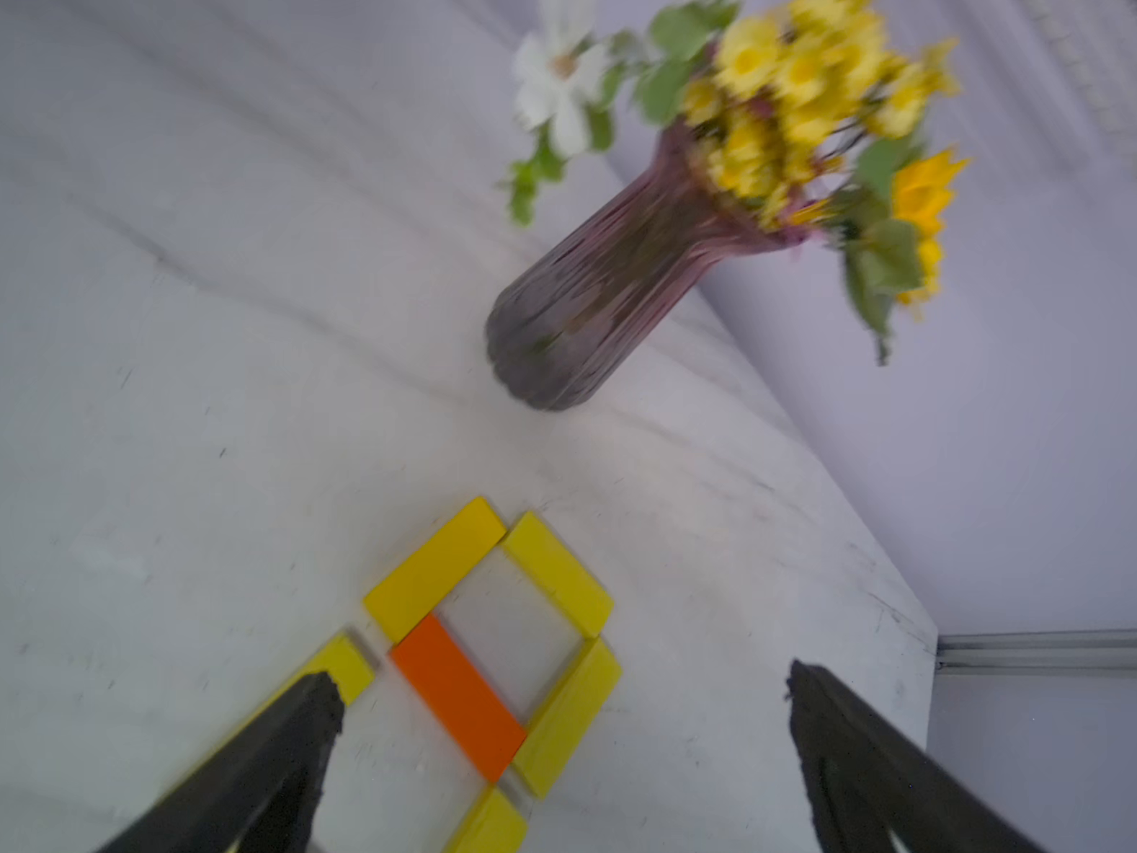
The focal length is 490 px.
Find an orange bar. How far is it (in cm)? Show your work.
Location: (458, 696)
Endpoints: (410, 633), (509, 760)
Apparent size = √((509 - 410)² + (760 - 633)²) = 161 px
Physical size ≈ 8.9 cm
Depth = focal length · physical size / apparent size = 490 · 8.9 / 161 = 27.1 cm
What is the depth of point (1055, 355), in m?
0.45
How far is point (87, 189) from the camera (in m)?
0.28
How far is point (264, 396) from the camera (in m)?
0.29
